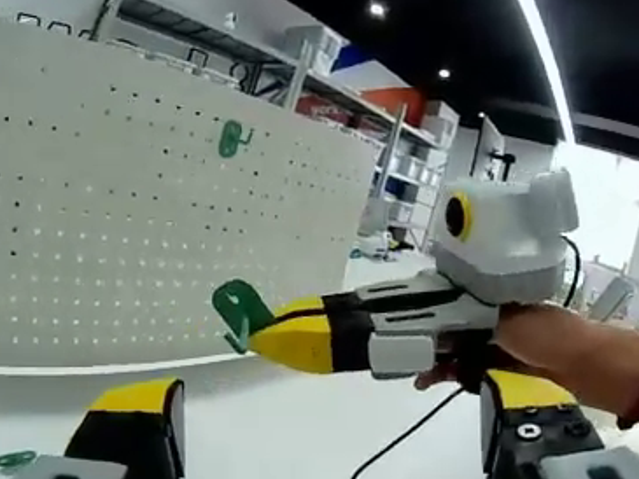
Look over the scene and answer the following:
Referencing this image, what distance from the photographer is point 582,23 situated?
2.220 m

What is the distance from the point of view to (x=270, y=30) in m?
2.984

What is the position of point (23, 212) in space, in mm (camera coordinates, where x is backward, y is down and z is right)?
(-276, -19, -290)

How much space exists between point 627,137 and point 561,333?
222.30 inches

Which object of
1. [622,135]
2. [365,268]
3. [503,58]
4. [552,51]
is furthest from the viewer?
[622,135]

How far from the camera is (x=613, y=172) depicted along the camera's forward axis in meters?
4.150

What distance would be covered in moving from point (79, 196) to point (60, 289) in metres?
0.105

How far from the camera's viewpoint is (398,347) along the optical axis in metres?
0.171

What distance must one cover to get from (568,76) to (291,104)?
10.513 ft

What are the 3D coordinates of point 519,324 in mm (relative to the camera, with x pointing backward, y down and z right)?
(-182, 50, 111)

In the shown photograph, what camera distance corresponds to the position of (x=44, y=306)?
0.316 meters

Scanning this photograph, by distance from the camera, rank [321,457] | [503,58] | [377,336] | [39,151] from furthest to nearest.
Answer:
[503,58] > [321,457] > [39,151] > [377,336]

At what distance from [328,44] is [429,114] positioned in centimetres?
244.2

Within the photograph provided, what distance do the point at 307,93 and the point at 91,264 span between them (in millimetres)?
3559

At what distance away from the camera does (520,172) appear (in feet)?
16.735

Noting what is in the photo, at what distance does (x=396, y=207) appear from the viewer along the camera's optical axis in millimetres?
4386

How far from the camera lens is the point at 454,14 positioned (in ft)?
9.723

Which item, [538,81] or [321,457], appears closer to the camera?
[321,457]

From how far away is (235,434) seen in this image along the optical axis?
37.6 centimetres

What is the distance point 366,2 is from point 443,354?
387.9cm

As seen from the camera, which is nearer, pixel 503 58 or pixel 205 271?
pixel 205 271

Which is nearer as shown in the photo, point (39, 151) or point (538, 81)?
point (39, 151)

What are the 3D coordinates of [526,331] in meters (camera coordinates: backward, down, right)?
(-0.182, 0.054, 0.116)
